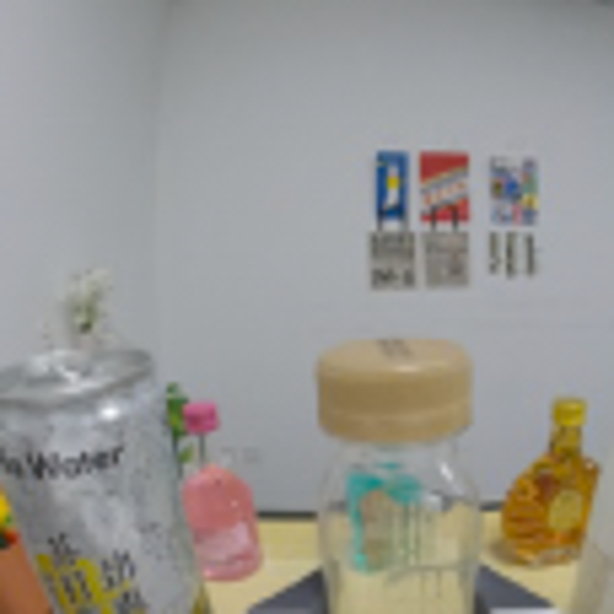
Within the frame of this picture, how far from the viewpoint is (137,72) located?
65.68 inches

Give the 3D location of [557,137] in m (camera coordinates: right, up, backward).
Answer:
(1.051, 0.768, -1.747)

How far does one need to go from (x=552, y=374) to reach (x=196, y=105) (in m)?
1.973

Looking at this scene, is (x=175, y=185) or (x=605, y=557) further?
(x=175, y=185)

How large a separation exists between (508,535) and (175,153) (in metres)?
2.025

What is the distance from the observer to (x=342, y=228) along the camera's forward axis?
1.898 meters

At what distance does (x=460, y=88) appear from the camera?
1780 mm

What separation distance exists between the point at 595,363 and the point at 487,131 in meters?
1.144

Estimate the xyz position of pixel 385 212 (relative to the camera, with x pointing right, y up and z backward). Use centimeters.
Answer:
(30.8, 38.6, -187.1)

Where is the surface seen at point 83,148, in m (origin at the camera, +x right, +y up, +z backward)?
(-0.757, 0.528, -1.368)

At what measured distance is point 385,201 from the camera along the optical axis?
1.866 metres

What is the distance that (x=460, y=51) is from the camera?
69.34 inches

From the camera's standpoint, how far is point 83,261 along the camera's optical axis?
4.658 feet

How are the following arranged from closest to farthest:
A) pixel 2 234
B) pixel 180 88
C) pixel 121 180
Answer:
pixel 2 234 → pixel 121 180 → pixel 180 88

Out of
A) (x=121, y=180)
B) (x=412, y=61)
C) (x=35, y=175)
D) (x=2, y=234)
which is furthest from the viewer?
(x=412, y=61)

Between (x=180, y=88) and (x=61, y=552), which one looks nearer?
(x=61, y=552)

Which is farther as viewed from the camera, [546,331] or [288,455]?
[288,455]

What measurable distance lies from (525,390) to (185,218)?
165.4 cm

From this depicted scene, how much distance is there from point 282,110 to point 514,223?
108.4 cm

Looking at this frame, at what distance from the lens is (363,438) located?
0.283 feet

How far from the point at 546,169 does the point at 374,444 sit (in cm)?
205.0

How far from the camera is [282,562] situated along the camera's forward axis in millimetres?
240

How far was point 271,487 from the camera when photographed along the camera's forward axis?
6.766ft
